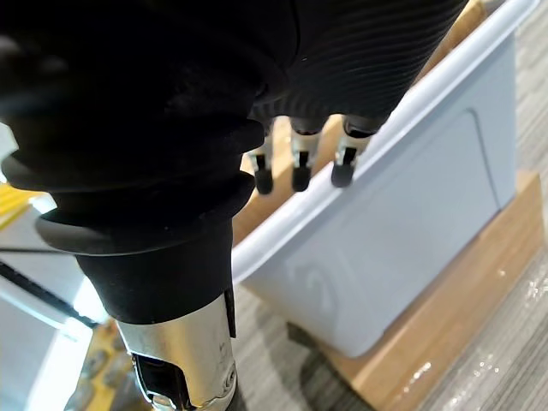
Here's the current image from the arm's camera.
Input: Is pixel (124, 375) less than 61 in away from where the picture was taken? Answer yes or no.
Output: yes
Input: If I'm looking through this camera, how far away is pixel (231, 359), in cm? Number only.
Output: 8.1
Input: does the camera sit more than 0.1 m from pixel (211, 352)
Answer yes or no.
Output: no
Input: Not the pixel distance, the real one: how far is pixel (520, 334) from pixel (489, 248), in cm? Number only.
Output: 17.5
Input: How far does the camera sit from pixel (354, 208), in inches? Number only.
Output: 12.0
